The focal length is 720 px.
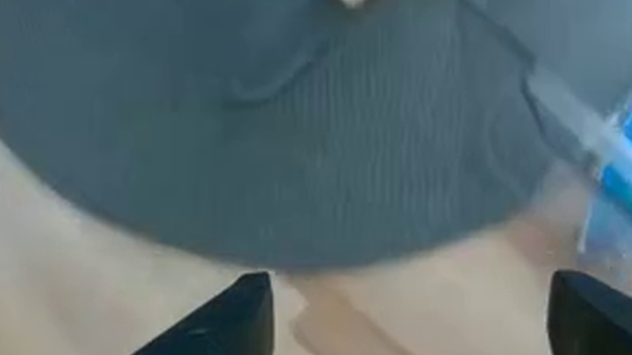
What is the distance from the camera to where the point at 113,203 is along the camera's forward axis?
308 millimetres

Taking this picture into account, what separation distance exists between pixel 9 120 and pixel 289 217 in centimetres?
14.2

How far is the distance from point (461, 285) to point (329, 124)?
89 millimetres

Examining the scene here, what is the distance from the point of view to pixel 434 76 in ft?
1.012

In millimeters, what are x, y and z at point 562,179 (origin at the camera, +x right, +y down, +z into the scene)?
(98, 1, 279)

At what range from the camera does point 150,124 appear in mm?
321

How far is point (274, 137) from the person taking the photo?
30.8 cm

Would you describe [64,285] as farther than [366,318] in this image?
Yes

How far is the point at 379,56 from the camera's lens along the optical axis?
0.317 meters

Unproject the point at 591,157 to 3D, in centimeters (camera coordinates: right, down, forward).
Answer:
(11.0, -0.8, 28.0)

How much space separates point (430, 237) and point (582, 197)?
6.2 centimetres

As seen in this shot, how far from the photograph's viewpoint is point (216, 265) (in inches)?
11.35

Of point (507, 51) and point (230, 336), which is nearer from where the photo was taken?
point (230, 336)

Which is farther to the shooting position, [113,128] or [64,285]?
[113,128]

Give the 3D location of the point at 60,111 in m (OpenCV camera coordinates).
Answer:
(-0.115, -0.030, 0.333)

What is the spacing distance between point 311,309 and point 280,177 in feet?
0.191

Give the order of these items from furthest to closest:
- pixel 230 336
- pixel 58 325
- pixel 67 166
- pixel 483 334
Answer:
pixel 67 166
pixel 58 325
pixel 483 334
pixel 230 336

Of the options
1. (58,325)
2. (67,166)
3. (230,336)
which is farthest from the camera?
(67,166)

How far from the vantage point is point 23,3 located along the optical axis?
0.365 m

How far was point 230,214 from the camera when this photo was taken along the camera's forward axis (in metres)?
0.296

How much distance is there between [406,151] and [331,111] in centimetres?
3.8

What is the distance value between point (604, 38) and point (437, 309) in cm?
14.0

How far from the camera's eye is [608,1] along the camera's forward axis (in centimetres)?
31.1
